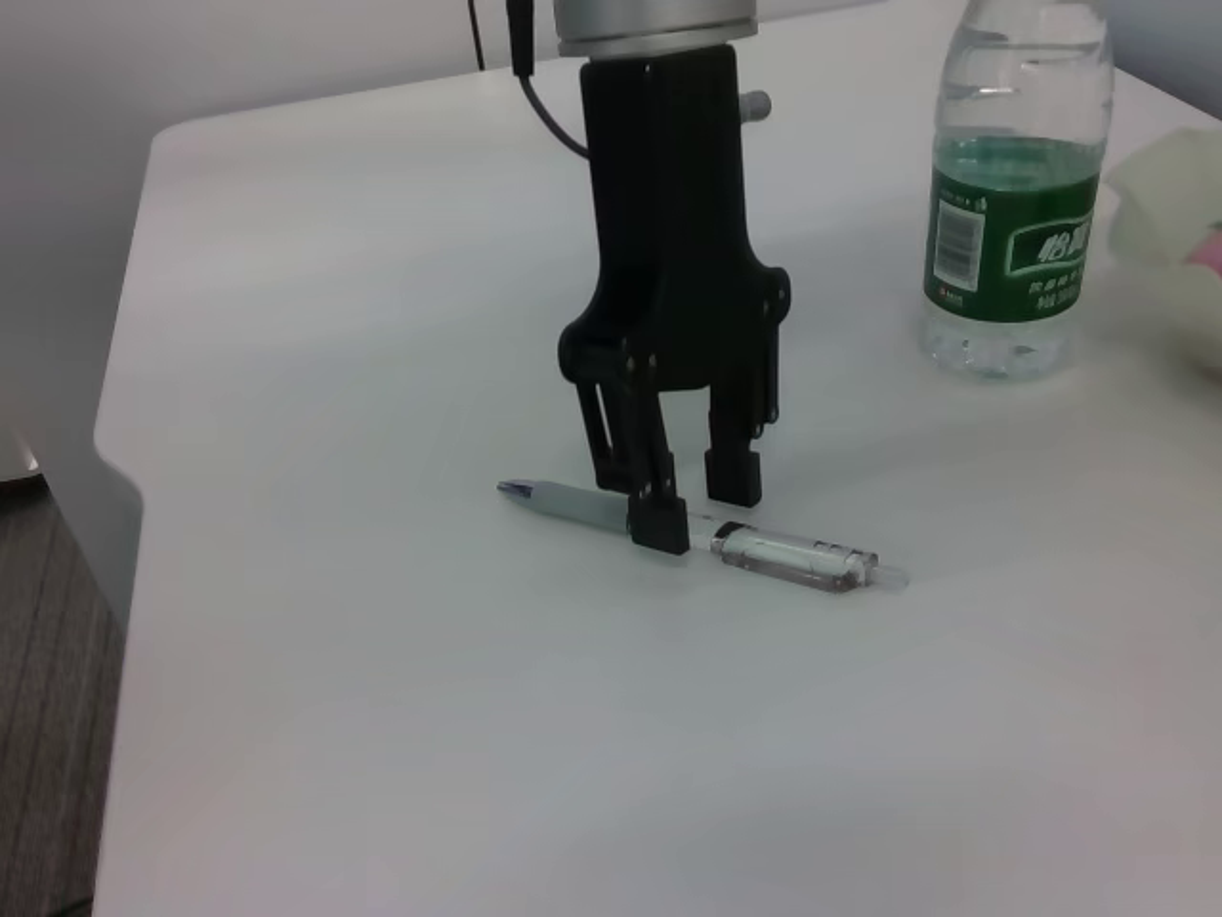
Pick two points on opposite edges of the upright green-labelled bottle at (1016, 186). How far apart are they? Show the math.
Real size ≈ 5.6 cm
Edge pixels: (932, 176), (1095, 197)
Apparent size = √((1095 - 932)² + (197 - 176)²) = 164 px
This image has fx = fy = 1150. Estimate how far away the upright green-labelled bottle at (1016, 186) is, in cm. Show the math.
Depth = focal length · real size / apparent size = 1150 · 5.6 / 164 = 39.3 cm
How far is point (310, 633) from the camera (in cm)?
37.4
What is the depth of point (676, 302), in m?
0.33
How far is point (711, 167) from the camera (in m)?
0.31
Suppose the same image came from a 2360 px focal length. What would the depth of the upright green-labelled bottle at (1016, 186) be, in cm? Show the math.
Depth = focal length · real size / apparent size = 2360 · 5.6 / 164 = 80.6 cm
